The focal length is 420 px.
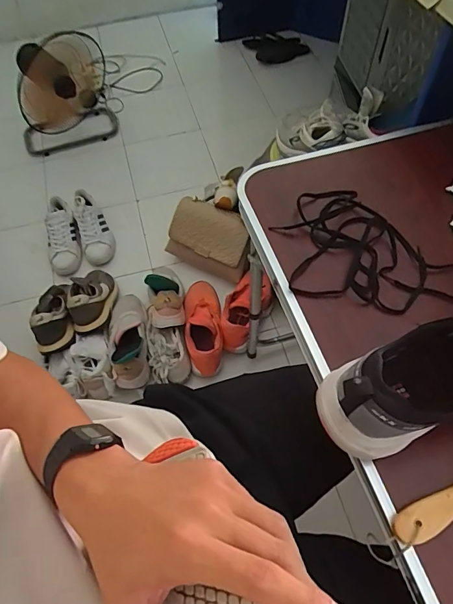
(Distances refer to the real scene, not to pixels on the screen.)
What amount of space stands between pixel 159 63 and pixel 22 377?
1.734 meters

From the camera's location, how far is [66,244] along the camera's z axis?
1.231 meters

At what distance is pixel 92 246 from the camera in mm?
1253

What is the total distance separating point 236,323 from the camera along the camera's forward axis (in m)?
1.049

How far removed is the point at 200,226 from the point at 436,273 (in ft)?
2.388

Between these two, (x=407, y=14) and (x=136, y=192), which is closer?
(x=407, y=14)

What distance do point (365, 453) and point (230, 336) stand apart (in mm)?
692

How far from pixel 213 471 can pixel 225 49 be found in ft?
5.971

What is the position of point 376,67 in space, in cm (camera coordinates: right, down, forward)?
(36.0, -56.0, 100.6)

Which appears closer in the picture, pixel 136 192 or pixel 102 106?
pixel 136 192

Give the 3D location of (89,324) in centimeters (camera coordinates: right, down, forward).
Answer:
(-33.6, 5.5, 103.4)

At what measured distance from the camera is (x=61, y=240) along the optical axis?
122.6 cm

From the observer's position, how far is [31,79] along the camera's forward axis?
1398 mm

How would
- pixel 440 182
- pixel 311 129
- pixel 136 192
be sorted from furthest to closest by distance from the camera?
1. pixel 136 192
2. pixel 311 129
3. pixel 440 182

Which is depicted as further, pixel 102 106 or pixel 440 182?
pixel 102 106

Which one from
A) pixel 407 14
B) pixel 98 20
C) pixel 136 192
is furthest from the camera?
pixel 98 20

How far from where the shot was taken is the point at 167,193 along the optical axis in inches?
55.36

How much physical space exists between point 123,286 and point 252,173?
727 millimetres

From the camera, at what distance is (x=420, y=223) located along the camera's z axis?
578 mm

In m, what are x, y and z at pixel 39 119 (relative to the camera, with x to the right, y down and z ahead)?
(-0.645, -0.627, 1.447)

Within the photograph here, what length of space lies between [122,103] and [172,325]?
1.021 m

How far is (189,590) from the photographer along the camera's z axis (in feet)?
0.812

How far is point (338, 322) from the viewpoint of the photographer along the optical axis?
52.2cm
